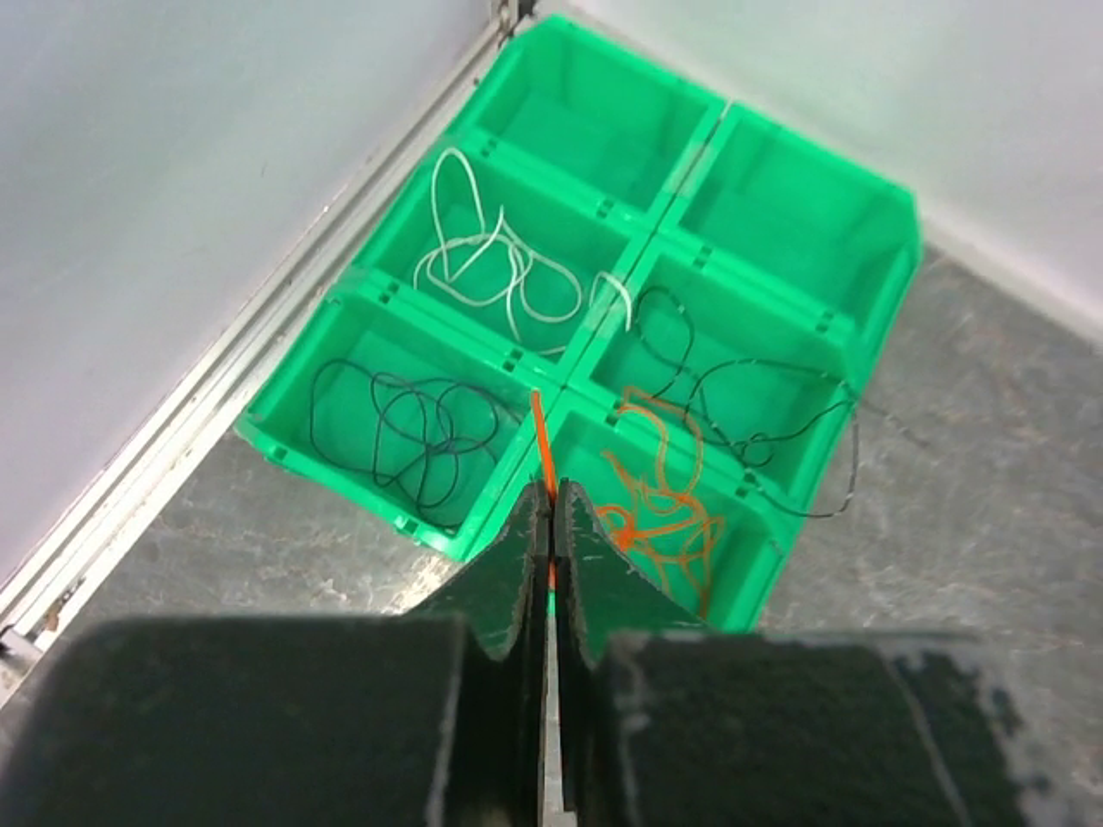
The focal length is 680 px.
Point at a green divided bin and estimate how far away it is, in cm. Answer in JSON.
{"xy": [354, 431], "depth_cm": 47.3}
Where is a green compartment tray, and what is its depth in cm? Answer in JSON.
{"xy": [829, 233], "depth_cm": 52.0}
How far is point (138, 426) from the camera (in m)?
0.50
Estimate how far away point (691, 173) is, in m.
0.45
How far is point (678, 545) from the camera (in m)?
0.46
